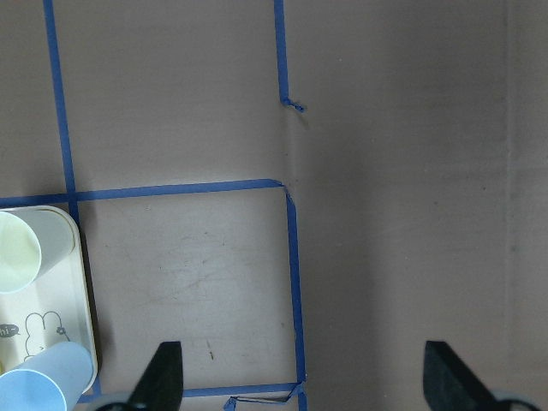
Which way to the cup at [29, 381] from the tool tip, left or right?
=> Left.
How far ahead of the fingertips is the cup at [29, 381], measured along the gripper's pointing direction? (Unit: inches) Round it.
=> 10 in.
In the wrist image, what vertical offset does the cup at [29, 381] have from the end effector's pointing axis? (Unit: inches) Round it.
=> Down 6 in.
